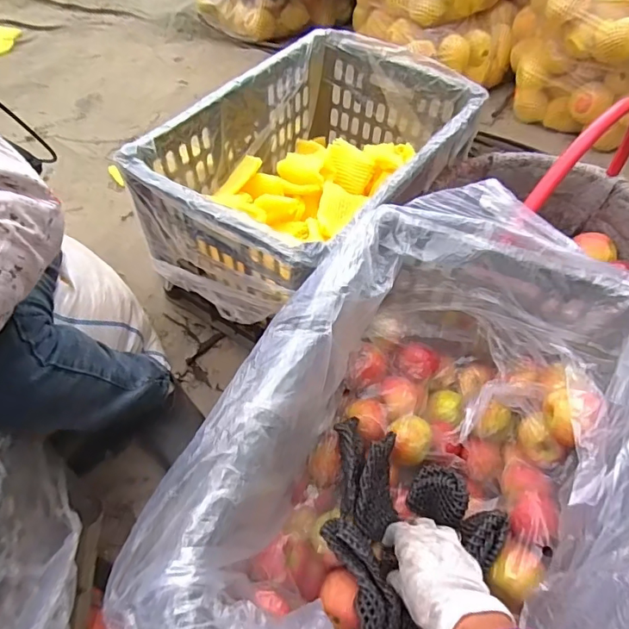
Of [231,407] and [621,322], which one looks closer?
[231,407]

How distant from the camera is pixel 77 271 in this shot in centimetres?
70.8

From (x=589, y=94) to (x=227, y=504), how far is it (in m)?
1.238

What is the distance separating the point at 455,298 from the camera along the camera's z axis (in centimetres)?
65.8

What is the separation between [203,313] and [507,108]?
3.233 feet

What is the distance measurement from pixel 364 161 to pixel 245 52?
0.789m

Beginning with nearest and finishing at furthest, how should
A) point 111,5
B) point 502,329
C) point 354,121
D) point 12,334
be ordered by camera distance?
point 12,334
point 502,329
point 354,121
point 111,5

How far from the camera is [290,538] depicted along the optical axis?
53.4 centimetres

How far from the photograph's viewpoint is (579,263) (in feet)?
1.820

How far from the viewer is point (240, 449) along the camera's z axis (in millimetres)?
417

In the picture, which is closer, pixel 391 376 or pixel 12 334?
pixel 12 334

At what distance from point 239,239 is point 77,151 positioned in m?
0.725

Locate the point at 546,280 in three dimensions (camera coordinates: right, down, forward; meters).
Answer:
(0.270, -0.040, 0.565)

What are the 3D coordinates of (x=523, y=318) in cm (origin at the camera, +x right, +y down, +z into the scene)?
(26.2, 0.5, 61.1)

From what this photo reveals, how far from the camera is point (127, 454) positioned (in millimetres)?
722

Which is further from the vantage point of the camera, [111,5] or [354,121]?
[111,5]

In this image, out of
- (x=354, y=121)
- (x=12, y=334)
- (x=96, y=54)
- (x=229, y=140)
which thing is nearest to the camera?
(x=12, y=334)

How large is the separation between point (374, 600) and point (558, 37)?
1203mm

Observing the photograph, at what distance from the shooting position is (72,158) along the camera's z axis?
1090mm

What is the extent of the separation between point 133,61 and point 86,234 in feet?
2.436

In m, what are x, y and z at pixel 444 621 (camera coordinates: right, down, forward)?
(0.104, 0.245, 0.389)

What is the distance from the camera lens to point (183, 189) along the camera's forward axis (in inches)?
24.58

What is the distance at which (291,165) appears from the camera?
83.9cm
